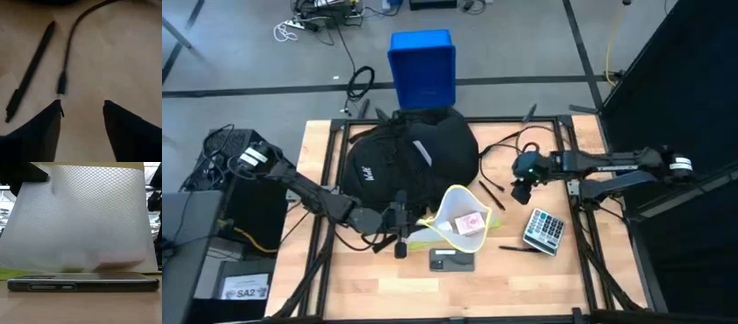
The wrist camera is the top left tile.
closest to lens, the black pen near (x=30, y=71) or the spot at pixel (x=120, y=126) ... spot at pixel (x=120, y=126)
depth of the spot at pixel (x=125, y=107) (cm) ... 19
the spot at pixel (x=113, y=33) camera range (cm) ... 20
